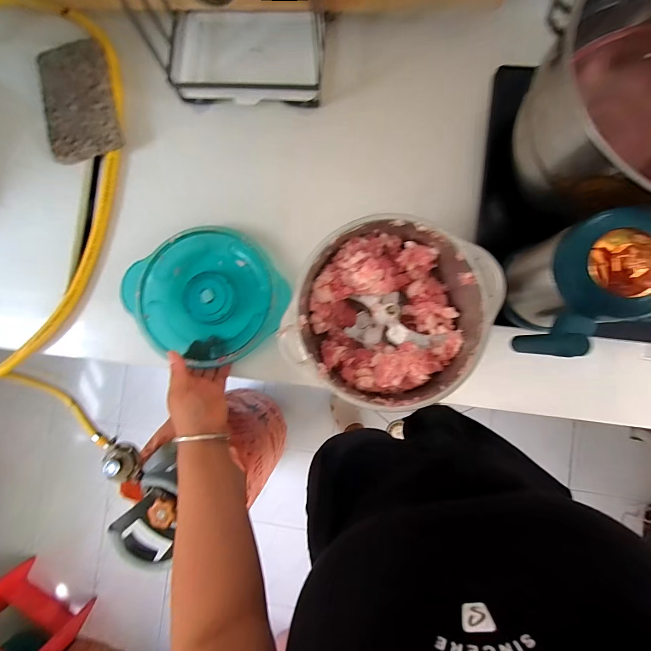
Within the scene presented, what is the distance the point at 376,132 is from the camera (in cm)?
54.8

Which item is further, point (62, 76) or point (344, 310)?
point (62, 76)

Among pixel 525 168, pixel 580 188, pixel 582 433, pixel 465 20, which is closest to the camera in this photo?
pixel 580 188

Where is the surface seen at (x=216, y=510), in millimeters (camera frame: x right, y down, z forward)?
(-125, 213, 371)

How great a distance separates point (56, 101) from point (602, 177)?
2.464ft

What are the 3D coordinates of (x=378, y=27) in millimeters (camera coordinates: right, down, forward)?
(81, -455, 493)

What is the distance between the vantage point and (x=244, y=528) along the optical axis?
0.381m

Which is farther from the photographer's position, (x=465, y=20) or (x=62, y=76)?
(x=62, y=76)

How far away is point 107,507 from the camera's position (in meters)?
1.312

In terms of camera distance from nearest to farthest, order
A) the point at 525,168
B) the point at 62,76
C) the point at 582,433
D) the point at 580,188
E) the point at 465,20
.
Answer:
1. the point at 580,188
2. the point at 525,168
3. the point at 465,20
4. the point at 62,76
5. the point at 582,433

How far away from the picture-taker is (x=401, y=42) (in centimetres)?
49.2

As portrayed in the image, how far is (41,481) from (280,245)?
1.545 meters

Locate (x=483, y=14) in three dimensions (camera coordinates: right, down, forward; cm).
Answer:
(21.9, -43.1, 44.8)

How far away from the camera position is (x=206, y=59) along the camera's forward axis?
528 mm

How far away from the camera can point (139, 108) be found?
0.545 meters

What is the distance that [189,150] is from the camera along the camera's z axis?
548 millimetres

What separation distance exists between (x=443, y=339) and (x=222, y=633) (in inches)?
14.92

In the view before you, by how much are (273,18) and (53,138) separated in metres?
0.398

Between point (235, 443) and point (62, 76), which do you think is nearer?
point (62, 76)

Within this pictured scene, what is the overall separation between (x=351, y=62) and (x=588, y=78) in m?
0.321

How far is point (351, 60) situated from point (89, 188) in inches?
18.72

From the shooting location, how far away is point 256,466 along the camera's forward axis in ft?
2.705

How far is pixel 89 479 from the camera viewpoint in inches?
54.93
